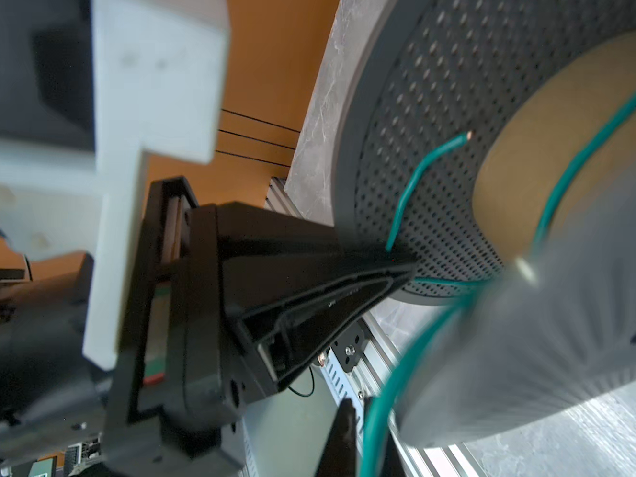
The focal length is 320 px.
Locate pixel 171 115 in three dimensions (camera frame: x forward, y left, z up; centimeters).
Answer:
(6.4, 2.7, 2.2)

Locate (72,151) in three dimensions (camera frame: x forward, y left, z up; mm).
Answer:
(65, 44, 15)

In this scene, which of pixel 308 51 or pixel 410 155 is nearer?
pixel 410 155

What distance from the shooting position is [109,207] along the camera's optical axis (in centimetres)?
7.3

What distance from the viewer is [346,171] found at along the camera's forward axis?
102mm

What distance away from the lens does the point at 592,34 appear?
0.082 meters

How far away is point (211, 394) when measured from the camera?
0.086 metres

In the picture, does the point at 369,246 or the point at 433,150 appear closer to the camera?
the point at 433,150

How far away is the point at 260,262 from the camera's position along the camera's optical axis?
0.114 metres

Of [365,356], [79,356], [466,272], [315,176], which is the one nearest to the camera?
[79,356]

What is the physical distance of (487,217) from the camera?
4.44 inches

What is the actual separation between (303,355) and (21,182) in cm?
10.5

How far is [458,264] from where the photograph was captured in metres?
0.147

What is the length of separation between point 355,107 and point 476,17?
0.121ft

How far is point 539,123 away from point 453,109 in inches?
1.08

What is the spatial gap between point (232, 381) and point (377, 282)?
0.065m

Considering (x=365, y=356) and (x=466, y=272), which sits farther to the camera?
(x=365, y=356)

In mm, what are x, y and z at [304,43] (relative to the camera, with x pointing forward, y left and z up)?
(580, 21, 329)

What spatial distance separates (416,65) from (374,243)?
0.208 ft

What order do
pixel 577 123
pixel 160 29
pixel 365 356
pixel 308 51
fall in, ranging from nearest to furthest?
pixel 160 29, pixel 577 123, pixel 365 356, pixel 308 51

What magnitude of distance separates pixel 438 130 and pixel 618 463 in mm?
247

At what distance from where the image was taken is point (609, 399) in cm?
19.2

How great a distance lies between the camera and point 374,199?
0.111 m
